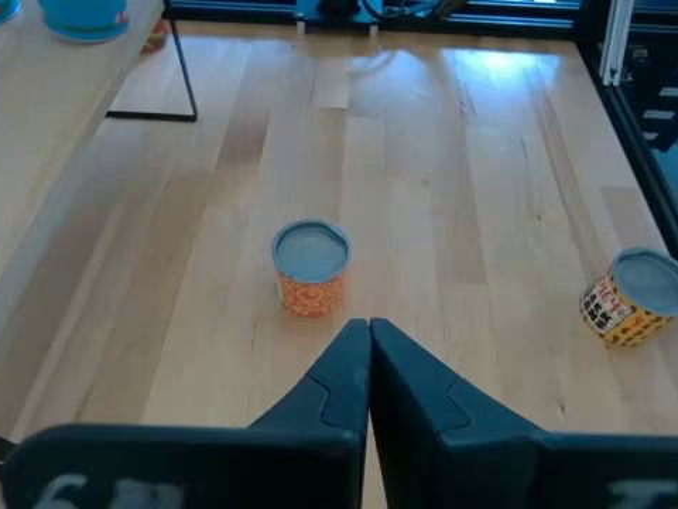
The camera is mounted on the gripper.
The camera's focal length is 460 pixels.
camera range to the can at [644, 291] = 36 centimetres
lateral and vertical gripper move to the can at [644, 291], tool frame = 25 centimetres right and 9 centimetres down
